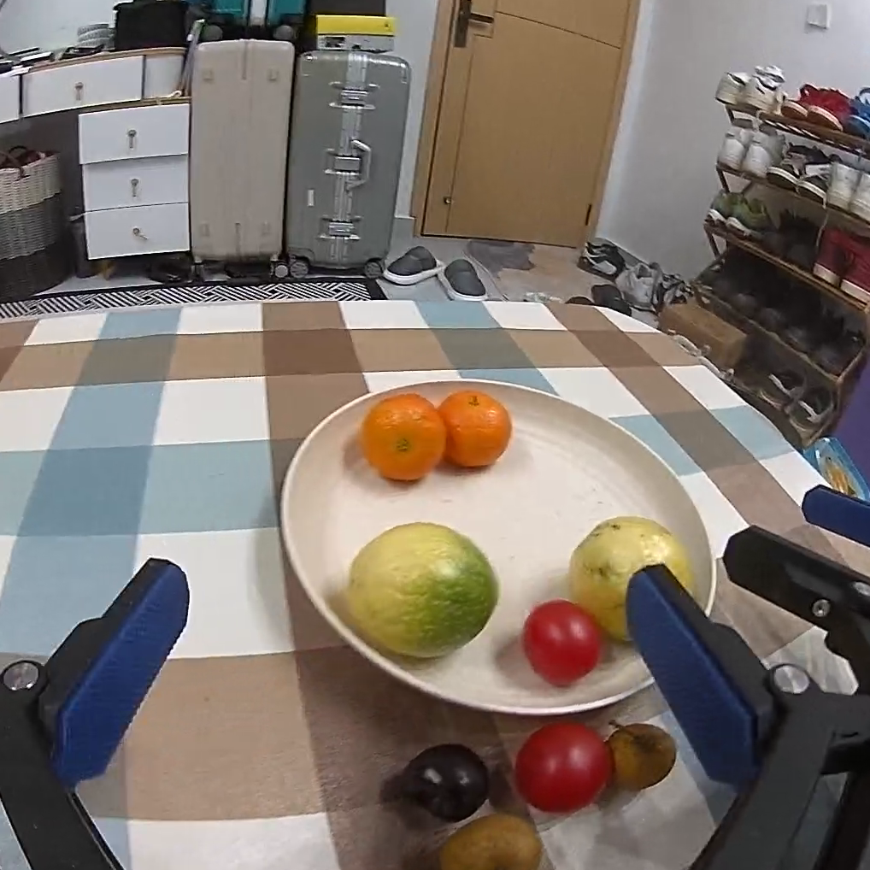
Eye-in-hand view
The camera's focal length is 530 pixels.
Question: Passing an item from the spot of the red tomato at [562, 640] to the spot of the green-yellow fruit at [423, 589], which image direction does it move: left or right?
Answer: left

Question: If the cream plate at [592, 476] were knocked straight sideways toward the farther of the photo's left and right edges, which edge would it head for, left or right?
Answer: left

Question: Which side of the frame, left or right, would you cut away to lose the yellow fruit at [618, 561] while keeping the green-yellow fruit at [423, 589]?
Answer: right

